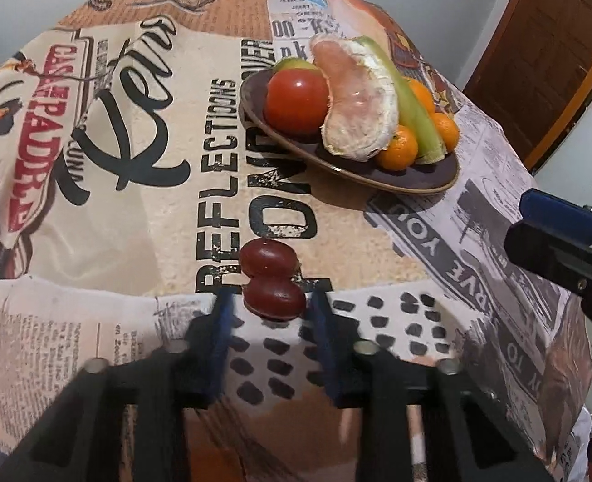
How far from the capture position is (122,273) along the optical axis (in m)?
0.120

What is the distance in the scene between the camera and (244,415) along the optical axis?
0.098m

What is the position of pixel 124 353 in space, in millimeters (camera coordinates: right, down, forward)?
(-75, 52, 100)

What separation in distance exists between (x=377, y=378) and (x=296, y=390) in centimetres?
5.5

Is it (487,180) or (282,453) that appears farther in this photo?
(487,180)

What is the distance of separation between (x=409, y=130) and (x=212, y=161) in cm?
13.7

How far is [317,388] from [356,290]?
2.19 inches

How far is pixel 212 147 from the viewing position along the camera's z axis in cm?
17.0

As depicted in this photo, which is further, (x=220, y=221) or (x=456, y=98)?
(x=456, y=98)

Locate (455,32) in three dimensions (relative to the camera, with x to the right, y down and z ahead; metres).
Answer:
(1.119, -1.361, 1.248)

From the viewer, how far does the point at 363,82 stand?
153 millimetres

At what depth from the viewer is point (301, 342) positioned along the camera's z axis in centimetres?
12.5

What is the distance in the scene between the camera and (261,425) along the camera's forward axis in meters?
0.097

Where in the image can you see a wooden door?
(545, 44)

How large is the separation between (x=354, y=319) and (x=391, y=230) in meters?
0.065

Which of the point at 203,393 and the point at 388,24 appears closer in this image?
the point at 203,393

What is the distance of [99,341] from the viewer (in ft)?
0.318

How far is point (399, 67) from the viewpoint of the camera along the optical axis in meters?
0.326
